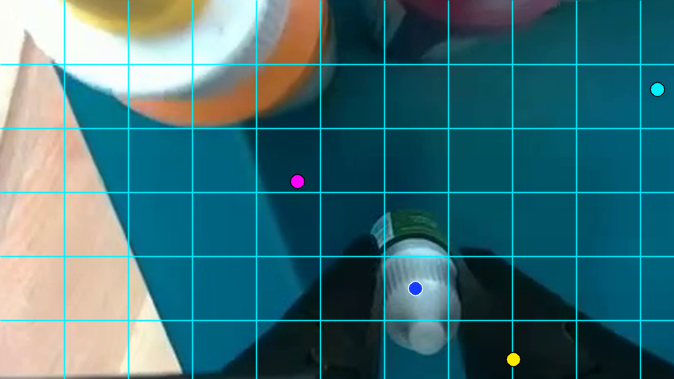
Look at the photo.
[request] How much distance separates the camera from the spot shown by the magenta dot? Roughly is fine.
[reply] roughly 154mm
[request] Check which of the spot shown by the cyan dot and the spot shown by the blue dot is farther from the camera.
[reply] the spot shown by the cyan dot
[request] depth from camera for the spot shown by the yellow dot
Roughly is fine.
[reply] roughly 70mm
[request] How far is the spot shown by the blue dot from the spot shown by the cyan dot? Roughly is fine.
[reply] roughly 104mm
